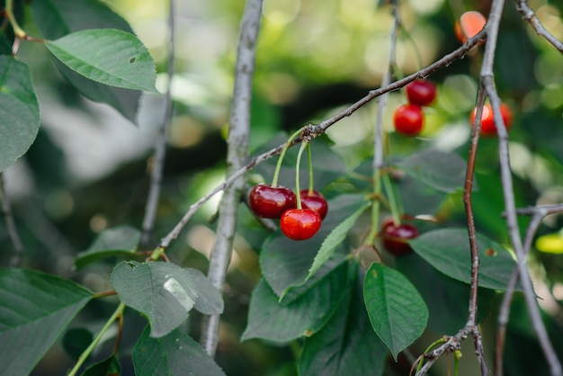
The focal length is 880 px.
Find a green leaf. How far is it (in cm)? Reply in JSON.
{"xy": [165, 292], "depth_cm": 37.1}
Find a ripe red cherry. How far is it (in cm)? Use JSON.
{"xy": [271, 201], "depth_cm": 41.4}
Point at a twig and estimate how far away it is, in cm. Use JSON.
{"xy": [324, 127], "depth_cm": 38.1}
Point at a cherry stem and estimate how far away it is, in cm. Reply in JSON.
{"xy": [298, 174], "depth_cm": 39.3}
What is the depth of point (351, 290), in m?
0.45
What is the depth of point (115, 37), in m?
0.41
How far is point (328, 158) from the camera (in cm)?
49.2
